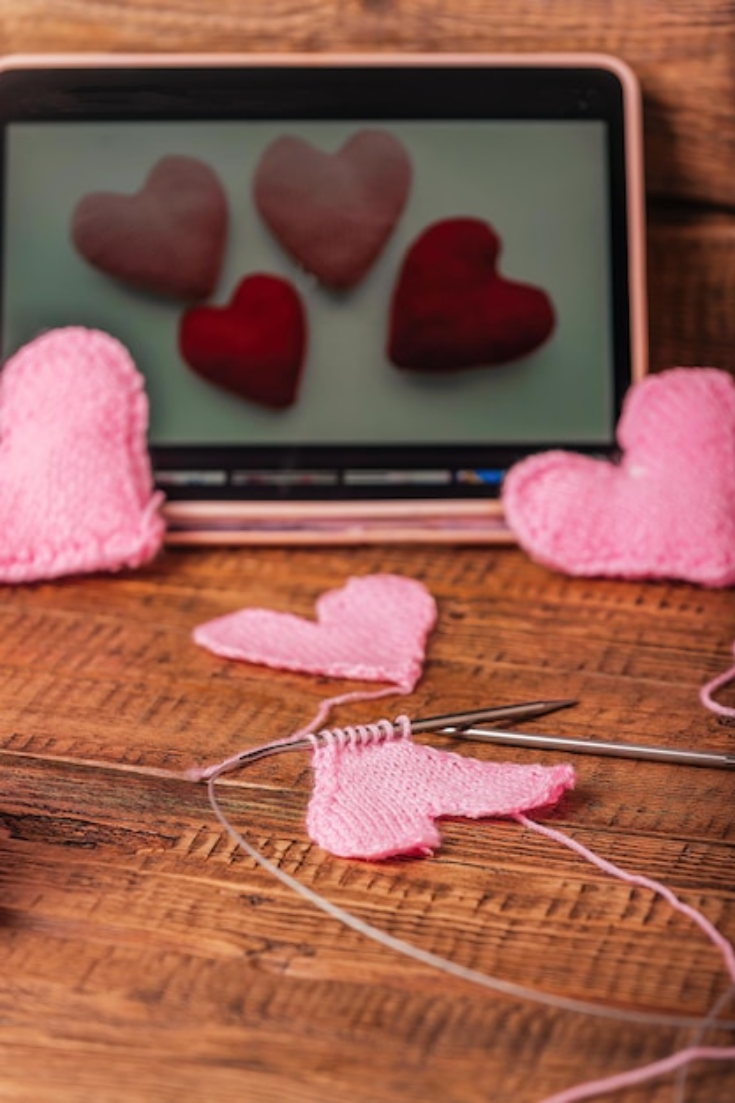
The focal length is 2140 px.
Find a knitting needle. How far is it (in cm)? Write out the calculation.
Position in the image: (415, 726)
Opposite edges: (193, 772), (573, 702)
Span in the image = sqrt((573 - 193)**2 + (772 - 702)**2) = 386 px
Physical span ~ 11.0 cm
Depth = focal length * physical span / span in the image = 2140 * 11.0 / 386 = 61.0 cm
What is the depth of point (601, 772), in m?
0.60
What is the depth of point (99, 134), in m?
0.74
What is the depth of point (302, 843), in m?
0.56
